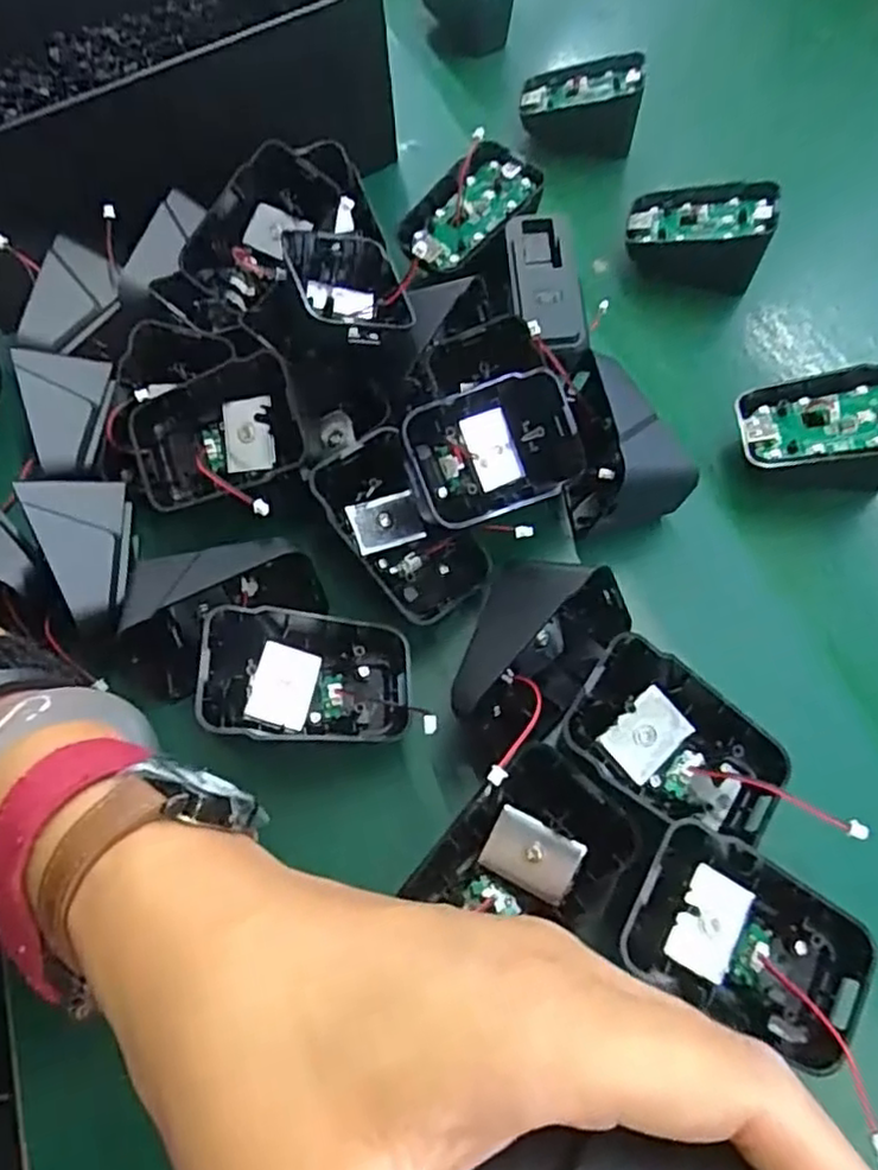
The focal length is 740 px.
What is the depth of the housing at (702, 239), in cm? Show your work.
Opposite edges: (624, 234), (773, 234)
True size ≈ 7.4 cm
Apparent size = 773 - 624 = 149 px
Distance = focal length · true size / apparent size = 740 · 7.4 / 149 = 36.8 cm
